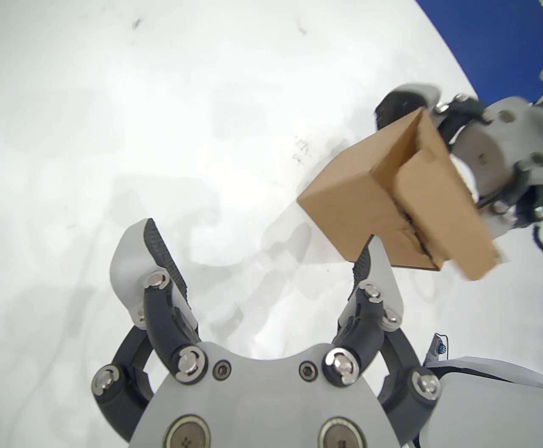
Question: Compute the depth of the spot at (289, 292) in camera coordinates. Answer in a sentence.
Answer: The photo places the spot at (289, 292) at a depth of 0.173 m.

Question: What's the distance from my viewpoint to the spot at (424, 119)? Answer in a sentence.
Answer: Relative to the camera, the spot at (424, 119) sits at a depth of 0.125 m.

Question: Work out which of the spot at (357, 200) and the spot at (190, 29) is closer to the camera. Answer in a sentence.
Answer: Comparing how far the spot at (357, 200) and the spot at (190, 29) are from the camera, the nearer is the spot at (357, 200).

Question: Can you tell if the spot at (73, 312) is more than 0.2 m away from the camera?
Answer: No.

